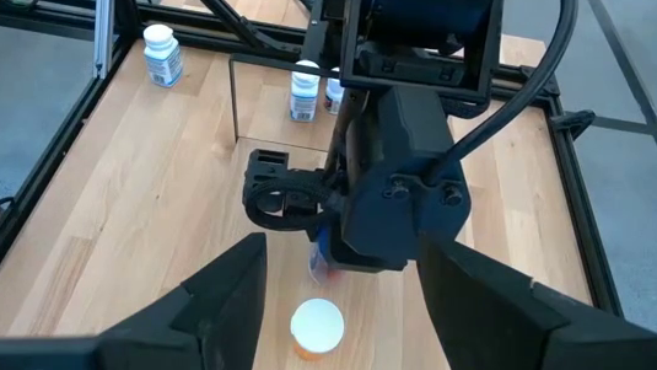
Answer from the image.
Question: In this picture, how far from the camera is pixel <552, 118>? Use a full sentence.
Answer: The depth of pixel <552, 118> is 66.7 cm.

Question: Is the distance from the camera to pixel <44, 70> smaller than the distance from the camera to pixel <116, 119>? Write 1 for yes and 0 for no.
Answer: 0

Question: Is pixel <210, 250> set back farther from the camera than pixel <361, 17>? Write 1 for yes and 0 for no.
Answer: 1

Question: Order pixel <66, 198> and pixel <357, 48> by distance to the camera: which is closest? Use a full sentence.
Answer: Comparing pixel <66, 198> with pixel <357, 48>, the nearer to the camera is pixel <357, 48>.

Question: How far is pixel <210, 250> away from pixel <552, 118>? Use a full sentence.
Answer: The 3D distance between pixel <210, 250> and pixel <552, 118> comes to 57.5 cm.

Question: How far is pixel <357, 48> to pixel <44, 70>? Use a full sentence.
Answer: The Euclidean distance from pixel <357, 48> to pixel <44, 70> measures 199.1 cm.

